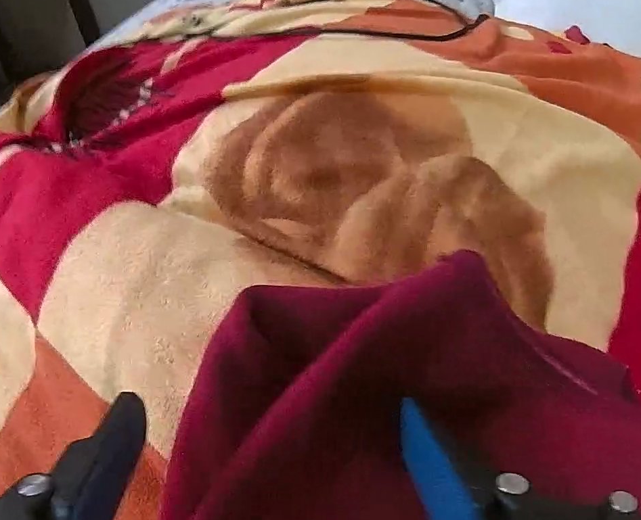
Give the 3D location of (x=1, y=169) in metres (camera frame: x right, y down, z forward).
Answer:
(-0.205, -0.065, 0.210)

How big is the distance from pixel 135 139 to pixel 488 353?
23.2 cm

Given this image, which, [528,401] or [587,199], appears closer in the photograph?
[528,401]

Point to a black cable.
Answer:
[400,36]

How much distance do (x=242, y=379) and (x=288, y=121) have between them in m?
0.140

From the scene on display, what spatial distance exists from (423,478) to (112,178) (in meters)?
0.204

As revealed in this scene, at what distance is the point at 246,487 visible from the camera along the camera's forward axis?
3.54 inches

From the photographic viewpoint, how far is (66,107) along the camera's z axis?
28.3cm

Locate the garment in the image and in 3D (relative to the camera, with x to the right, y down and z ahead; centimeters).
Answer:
[330,489], at (0.4, 6.1, 10.0)

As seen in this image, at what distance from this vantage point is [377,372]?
0.344 ft

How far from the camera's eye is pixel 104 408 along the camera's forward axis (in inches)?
5.62

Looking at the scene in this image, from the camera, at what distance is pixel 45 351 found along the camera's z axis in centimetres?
15.7

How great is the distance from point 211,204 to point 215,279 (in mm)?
58

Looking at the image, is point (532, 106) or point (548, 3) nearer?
point (532, 106)

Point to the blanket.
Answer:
(330, 184)

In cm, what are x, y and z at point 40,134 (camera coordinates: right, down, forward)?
(-22.3, -10.9, 27.4)

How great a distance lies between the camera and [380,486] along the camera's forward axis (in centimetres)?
10.0

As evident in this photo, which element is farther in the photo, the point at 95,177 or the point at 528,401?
the point at 95,177

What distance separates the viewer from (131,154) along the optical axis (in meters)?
0.229

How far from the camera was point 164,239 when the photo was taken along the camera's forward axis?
165mm
